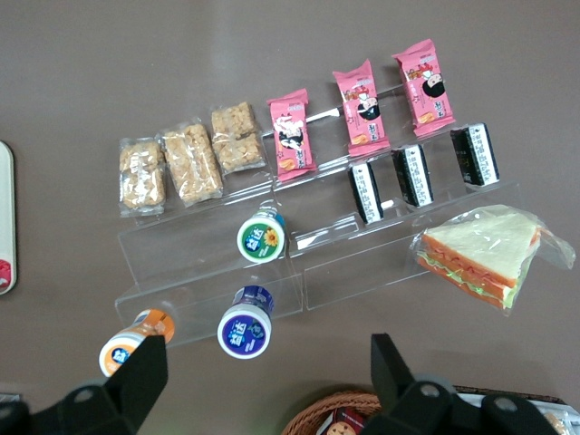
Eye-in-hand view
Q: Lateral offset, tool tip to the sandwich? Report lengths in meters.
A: 0.199 right
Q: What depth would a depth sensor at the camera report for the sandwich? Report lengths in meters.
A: 0.346
